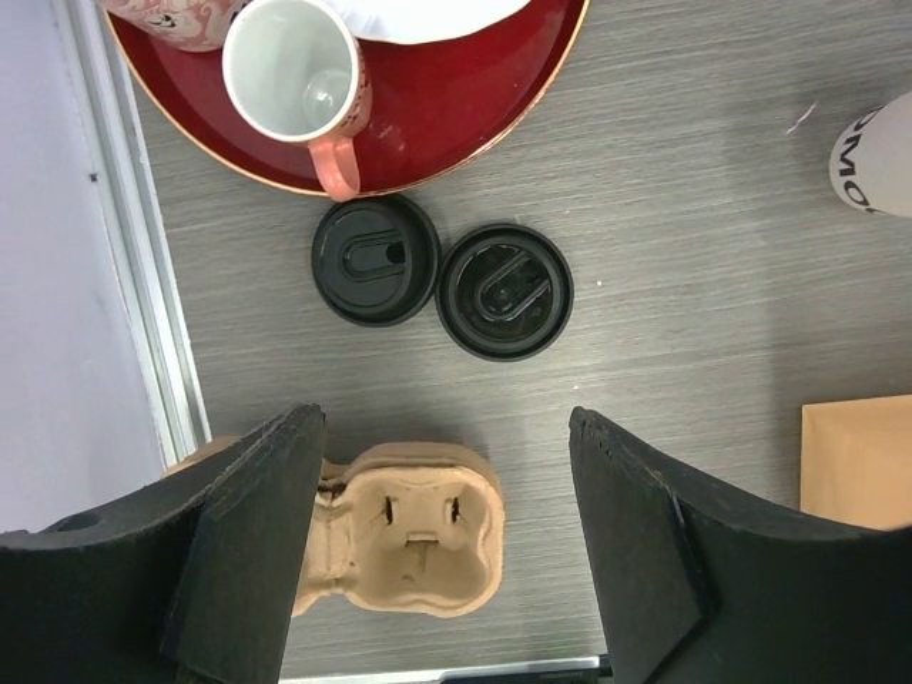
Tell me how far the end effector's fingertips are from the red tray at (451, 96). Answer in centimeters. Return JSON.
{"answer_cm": 27.0}

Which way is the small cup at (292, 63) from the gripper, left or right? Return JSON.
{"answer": "left"}

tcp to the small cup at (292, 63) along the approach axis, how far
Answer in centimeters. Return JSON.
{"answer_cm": 23.7}

